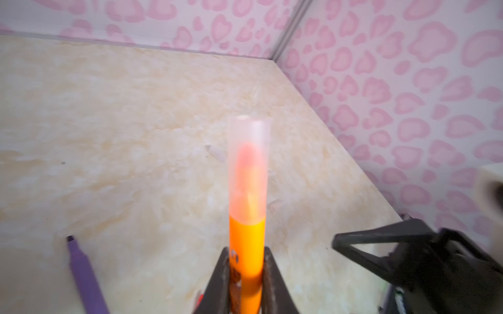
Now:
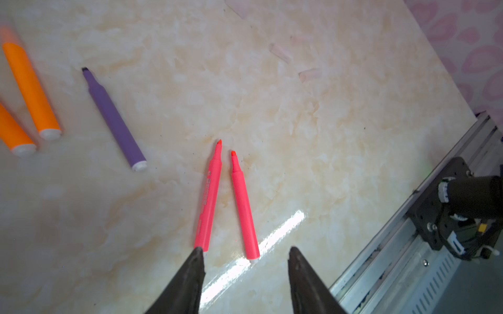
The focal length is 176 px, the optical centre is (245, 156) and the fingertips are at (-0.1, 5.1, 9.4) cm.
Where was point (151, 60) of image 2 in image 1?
[139, 213]
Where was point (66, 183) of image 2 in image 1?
out of view
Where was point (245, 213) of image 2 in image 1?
out of view
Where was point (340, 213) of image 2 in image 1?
out of view
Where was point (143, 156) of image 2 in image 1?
out of view
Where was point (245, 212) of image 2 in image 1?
out of view
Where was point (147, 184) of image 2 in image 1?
out of view
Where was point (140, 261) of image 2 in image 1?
out of view
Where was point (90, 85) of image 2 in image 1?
[72, 258]
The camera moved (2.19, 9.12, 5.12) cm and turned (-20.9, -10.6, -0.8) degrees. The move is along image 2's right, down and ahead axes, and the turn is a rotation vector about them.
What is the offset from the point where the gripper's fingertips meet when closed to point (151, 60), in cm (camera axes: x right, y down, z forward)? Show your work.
In image 1: (139, 213)
Lens distortion: small, but non-square pixels can throw off triangulation
Depth by eye ≈ 22.5 cm
Right of the camera ≈ -12.0 cm
Down from the camera ≈ -11.5 cm
Offset = (right, down, depth) − fingertips = (-12.0, -11.5, 22.5) − (-0.1, 5.1, 9.4) = (-11.9, -16.6, 13.1) cm
Between the fingers? no
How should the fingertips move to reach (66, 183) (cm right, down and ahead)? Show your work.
In image 1: out of view, so can't triangulate
Depth by eye ≈ 17.4 cm
Right of the camera ≈ -17.7 cm
Down from the camera ≈ 2.5 cm
Offset = (right, down, depth) − fingertips = (-17.7, 2.5, 17.4) − (-0.1, 5.1, 9.4) = (-17.6, -2.6, 8.0) cm
Between the fingers? no
